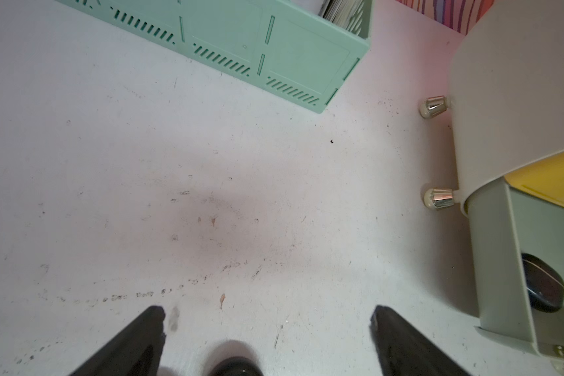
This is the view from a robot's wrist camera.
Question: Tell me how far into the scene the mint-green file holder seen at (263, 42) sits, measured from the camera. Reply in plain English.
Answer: Maybe 0.201m.

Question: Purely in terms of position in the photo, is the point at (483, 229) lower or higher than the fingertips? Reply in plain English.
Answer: In the photo, the point at (483, 229) appears higher than the fingertips.

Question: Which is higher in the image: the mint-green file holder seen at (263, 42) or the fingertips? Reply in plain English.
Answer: The mint-green file holder seen at (263, 42) is higher in the image.

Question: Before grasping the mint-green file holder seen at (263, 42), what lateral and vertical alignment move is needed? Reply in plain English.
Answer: Move 0.004m to the left and 0.113m up.

